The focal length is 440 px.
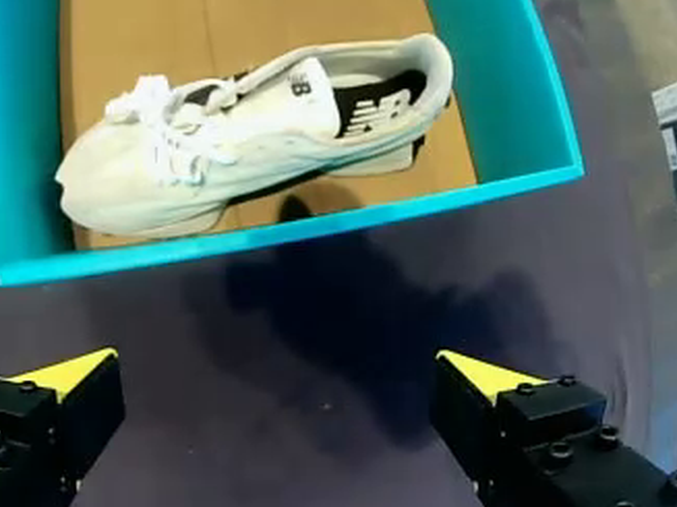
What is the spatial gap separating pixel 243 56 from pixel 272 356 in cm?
25.4

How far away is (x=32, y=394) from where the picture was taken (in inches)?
2.75

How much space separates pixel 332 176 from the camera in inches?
14.03

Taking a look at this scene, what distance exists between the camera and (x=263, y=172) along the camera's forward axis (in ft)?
0.833

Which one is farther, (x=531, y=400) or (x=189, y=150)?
(x=189, y=150)

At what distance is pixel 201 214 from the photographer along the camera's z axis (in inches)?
11.16

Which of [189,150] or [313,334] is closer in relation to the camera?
[189,150]

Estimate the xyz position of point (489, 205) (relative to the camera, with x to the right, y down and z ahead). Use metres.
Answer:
(0.140, -0.041, 0.384)

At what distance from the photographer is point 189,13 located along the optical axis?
0.326 metres

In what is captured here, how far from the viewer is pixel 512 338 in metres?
0.393

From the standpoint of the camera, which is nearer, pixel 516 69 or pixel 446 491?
pixel 516 69

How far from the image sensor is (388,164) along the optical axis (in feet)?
1.150

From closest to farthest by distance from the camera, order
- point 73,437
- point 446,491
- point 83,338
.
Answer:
point 73,437 < point 83,338 < point 446,491

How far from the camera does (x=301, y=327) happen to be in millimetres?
355

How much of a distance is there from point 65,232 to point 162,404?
0.166 m

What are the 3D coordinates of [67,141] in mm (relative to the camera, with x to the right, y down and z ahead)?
(-229, -91, 310)

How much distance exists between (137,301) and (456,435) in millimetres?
297

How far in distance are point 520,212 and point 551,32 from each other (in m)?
0.214

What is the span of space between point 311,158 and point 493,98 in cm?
17.1

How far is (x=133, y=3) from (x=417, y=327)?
38.8 centimetres

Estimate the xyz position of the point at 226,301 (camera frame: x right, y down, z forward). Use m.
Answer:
(-0.089, 0.040, 0.343)

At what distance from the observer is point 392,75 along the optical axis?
1.008 feet

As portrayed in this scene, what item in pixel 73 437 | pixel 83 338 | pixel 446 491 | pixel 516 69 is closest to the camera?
pixel 73 437
